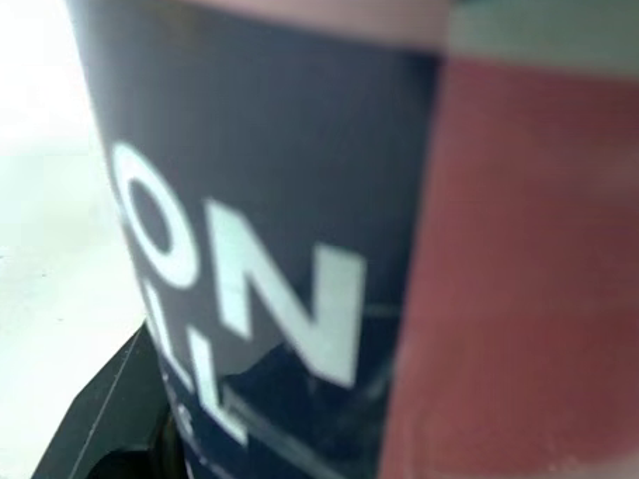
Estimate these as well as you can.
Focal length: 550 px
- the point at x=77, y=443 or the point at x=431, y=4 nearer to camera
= point at x=431, y=4
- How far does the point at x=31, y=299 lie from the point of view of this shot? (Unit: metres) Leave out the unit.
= 0.147
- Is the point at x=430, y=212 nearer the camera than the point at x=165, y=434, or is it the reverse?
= point at x=430, y=212
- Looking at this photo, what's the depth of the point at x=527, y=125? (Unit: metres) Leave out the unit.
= 0.041
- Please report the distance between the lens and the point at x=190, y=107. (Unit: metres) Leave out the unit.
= 0.048
